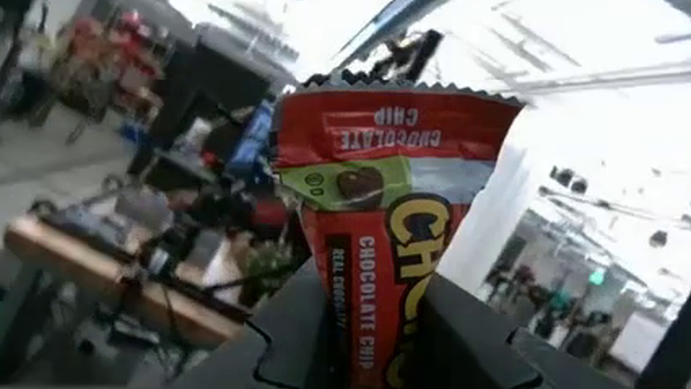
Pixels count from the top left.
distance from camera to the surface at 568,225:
4.62 m
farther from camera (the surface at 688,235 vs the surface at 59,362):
the surface at 688,235
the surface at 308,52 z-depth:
4.72 m
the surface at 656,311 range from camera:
4.16 m
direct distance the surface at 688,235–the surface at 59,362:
4.45 m
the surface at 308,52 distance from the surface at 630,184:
2.98 m
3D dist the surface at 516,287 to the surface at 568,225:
0.70 m
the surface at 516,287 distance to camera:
4.73 m
